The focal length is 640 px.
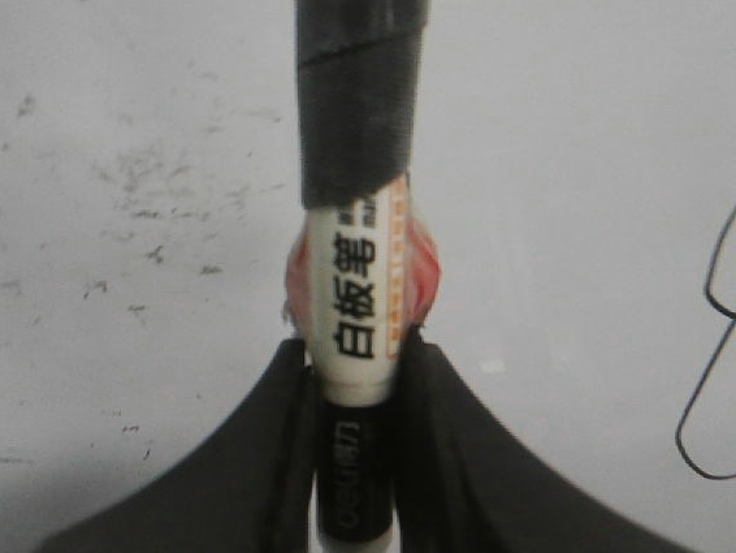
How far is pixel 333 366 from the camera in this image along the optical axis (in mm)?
107

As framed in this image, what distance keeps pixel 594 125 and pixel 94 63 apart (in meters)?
0.180

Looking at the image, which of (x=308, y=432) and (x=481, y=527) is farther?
(x=308, y=432)

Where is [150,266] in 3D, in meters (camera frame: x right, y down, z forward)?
(-0.080, -0.004, 0.235)

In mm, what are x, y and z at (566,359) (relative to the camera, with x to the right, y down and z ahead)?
(87, 36, 285)

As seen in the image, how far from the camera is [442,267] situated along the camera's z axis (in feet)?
0.842

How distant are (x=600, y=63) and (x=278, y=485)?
212 millimetres

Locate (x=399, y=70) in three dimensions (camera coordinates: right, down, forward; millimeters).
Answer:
(4, -29, 89)

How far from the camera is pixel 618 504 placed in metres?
0.326

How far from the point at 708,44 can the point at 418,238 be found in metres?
0.188

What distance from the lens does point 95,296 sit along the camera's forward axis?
9.28 inches

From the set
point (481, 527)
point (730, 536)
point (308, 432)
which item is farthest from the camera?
point (730, 536)

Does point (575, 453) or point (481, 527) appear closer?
point (481, 527)

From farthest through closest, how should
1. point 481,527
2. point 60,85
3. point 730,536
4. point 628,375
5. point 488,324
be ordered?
1. point 730,536
2. point 628,375
3. point 488,324
4. point 60,85
5. point 481,527

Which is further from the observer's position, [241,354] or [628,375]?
[628,375]

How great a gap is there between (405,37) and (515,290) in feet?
0.632

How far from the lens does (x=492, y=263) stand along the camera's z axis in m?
0.260

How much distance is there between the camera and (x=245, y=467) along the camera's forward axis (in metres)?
0.078

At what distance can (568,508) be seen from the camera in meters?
0.072

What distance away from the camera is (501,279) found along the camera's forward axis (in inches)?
10.36

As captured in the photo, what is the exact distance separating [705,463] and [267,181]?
25.7cm

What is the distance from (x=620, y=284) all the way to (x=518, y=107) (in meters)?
0.092

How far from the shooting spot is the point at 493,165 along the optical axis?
9.56 inches
